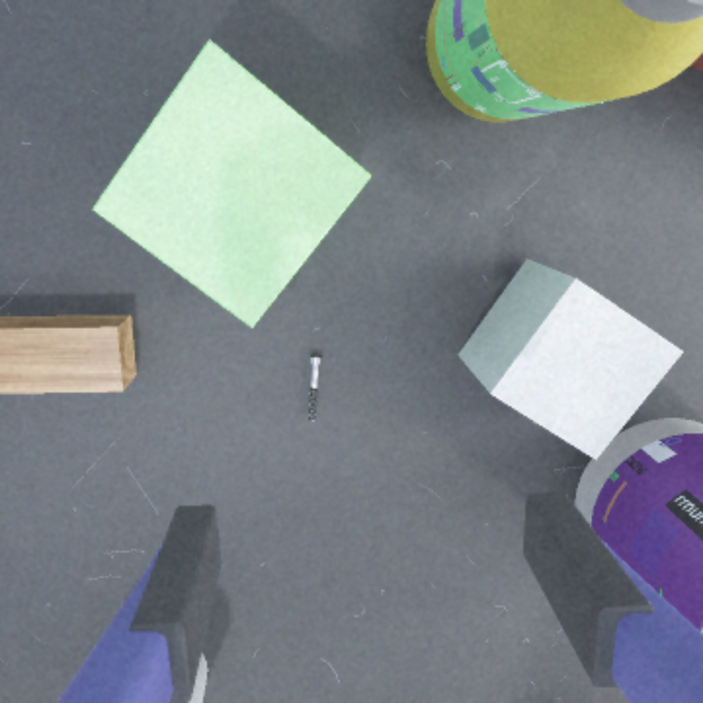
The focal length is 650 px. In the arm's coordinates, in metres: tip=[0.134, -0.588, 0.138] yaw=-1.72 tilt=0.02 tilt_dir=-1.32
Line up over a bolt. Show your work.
Bolt: pixel (313, 385)
Where the gripper would land: (341, 378)
Gap right in the picture ~ -0.010 m
Gap up in the picture ~ 0.000 m
Picture right, in the arm's axes = (cos(yaw), sin(yaw)) = (cos(-1.72), sin(-1.72)) = (-0.149, -0.989)
Picture up, in the arm's axes = (-sin(yaw), cos(yaw)) = (0.989, -0.149)
Move = gap right * picture right + gap up * picture up = -0.010 * (-0.149, -0.989) + 0.000 * (0.989, -0.149) = (0.001, 0.010) m
Goal = tip + move = (0.134, -0.588) + (0.001, 0.010) = (0.135, -0.578) m
Distance to move = sqrt(0.001**2 + 0.010**2) = 0.010 m
Lined up to begin with (within 0.02 m)? 0.010 < 0.02, so yes
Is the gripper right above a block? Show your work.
Block: pixel (567, 356)
Where the gripper would land: (341, 378)
Gap right in the picture ~ 0.067 m
Gap up in the picture ~ 0.018 m
Picture right, in the arm's axes = (cos(yaw), sin(yaw)) = (cos(-1.72), sin(-1.72)) = (-0.149, -0.989)
Picture up, in the arm's axes = (-sin(yaw), cos(yaw)) = (0.989, -0.149)
Move = gap right * picture right + gap up * picture up = 0.067 * (-0.149, -0.989) + 0.018 * (0.989, -0.149) = (0.008, -0.069) m
Goal = tip + move = (0.134, -0.588) + (0.008, -0.069) = (0.142, -0.657) m
Distance to move = sqrt(0.008**2 + (-0.069)**2) = 0.069 m
Lined up (within 0.02 m)? 0.069 >= 0.02, so no
